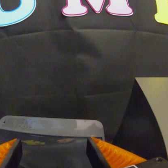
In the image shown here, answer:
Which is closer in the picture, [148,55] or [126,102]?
[148,55]

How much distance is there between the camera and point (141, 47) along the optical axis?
65.3 cm

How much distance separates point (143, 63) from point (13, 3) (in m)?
0.752

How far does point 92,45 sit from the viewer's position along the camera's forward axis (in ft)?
2.030

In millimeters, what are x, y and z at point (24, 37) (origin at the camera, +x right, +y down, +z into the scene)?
(-267, -252, 545)

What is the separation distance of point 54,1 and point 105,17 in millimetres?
245

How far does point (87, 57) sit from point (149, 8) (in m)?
0.492

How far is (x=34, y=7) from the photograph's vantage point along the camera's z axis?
0.479 m

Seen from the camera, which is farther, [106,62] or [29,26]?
[106,62]

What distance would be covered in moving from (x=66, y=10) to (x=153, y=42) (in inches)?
19.46

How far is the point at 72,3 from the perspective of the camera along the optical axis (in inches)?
19.73

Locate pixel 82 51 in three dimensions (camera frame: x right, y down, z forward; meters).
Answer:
(-0.001, -0.179, 0.628)

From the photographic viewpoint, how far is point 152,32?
0.616 metres

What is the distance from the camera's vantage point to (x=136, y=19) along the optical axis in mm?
576

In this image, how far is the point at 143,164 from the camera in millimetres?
78

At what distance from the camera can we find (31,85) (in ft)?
2.207

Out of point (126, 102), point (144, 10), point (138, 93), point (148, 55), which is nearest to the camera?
point (138, 93)
